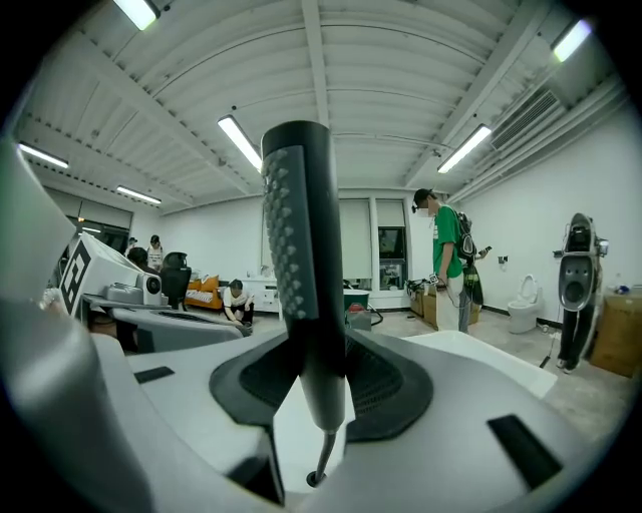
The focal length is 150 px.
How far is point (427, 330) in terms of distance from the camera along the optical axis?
2.002 m

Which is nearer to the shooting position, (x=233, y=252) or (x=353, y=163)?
(x=353, y=163)

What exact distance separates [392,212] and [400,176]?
2.836 feet

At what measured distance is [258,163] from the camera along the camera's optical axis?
2057mm

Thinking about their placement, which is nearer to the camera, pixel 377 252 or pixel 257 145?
pixel 257 145

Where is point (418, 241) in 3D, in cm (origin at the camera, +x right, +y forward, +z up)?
(218.7, 313.4, 30.8)

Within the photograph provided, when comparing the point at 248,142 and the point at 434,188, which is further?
the point at 434,188

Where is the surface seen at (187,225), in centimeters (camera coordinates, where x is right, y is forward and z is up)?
(-410.7, 361.4, 89.0)

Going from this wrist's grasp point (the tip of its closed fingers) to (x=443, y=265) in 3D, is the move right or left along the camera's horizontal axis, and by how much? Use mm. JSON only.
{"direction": "right", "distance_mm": 1015}

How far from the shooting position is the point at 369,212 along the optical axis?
11.183 ft

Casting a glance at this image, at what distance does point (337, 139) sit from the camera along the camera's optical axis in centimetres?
202.3

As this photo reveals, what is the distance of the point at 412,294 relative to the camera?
2.809 metres

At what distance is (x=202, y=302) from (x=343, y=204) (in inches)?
156.08

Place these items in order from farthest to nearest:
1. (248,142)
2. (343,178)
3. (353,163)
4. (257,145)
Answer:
(343,178) > (353,163) > (257,145) > (248,142)

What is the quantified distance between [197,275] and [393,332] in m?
4.575

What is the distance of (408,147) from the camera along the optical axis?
80.79 inches

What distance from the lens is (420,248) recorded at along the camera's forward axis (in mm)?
3115

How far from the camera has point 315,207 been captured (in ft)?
0.223

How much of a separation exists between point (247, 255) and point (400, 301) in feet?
12.235

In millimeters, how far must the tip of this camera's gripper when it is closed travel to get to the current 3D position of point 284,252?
66

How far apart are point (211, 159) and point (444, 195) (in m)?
5.191

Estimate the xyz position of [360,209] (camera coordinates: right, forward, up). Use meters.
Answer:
(0.882, 3.450, 1.080)

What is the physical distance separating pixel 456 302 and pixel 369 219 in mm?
2672

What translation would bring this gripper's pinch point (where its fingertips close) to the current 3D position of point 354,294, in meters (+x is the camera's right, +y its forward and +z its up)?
(0.553, 2.468, -0.626)

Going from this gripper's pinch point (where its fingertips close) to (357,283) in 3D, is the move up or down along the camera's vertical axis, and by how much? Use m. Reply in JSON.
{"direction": "down", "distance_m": 0.579}

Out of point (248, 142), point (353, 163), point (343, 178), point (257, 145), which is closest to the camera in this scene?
point (248, 142)

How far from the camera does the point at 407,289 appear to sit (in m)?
2.982
